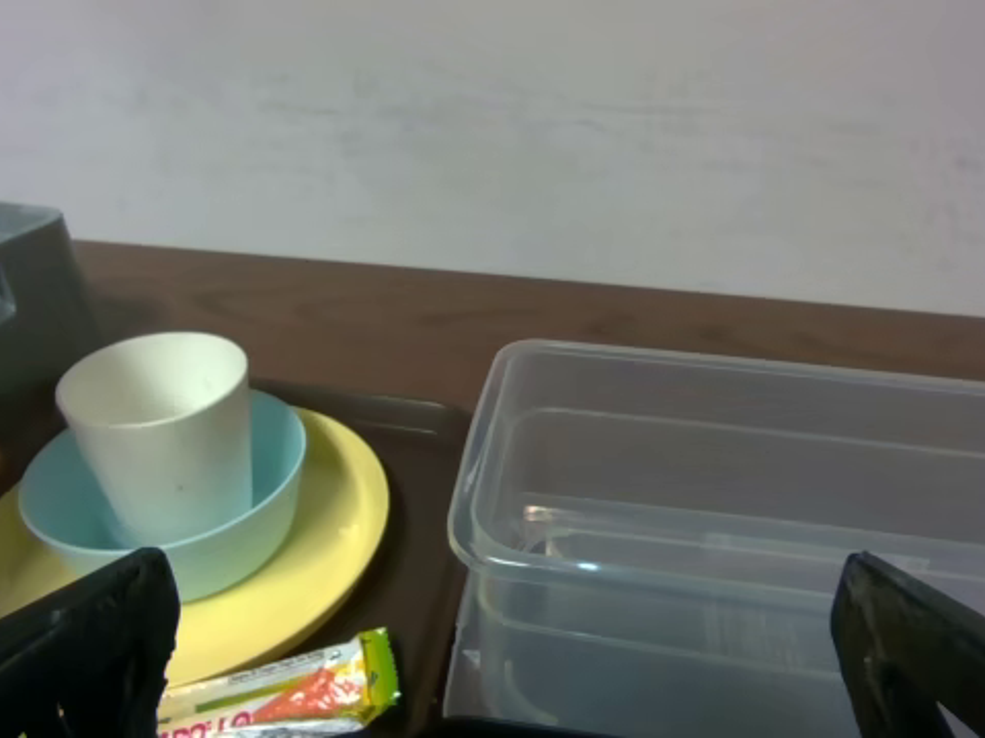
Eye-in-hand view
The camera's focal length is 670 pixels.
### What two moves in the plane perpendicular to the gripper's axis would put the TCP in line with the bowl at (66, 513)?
left by 18.8 cm and down by 10.6 cm

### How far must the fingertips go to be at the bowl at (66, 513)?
around 26.9 cm

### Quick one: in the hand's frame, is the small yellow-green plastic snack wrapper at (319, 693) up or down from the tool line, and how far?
down by 13.7 cm

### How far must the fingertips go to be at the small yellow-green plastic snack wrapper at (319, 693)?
around 18.0 cm

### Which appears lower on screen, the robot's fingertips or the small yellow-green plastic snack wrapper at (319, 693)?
the small yellow-green plastic snack wrapper at (319, 693)

